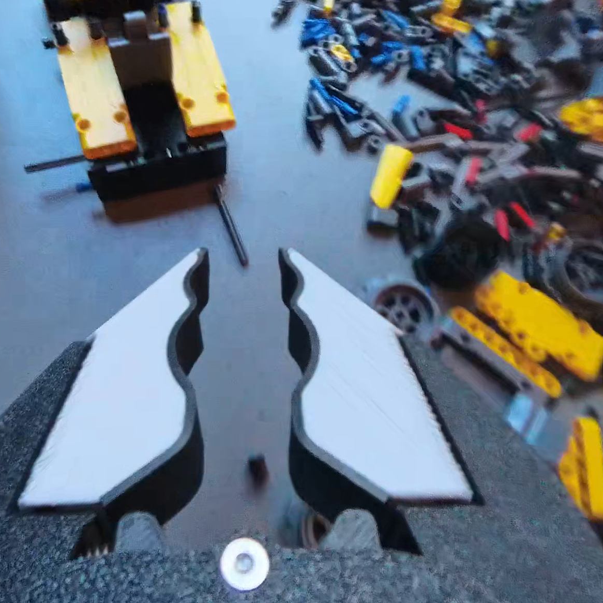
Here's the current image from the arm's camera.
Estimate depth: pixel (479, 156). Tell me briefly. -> Somewhere near 24.4 centimeters.
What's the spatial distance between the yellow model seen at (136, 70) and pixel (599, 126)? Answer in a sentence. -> I get 25.0 centimeters.
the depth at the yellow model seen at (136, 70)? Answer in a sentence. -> I'd estimate 16.4 centimeters.
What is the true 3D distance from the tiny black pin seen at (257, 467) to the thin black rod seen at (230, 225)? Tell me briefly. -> Straight line: 11.1 centimeters.
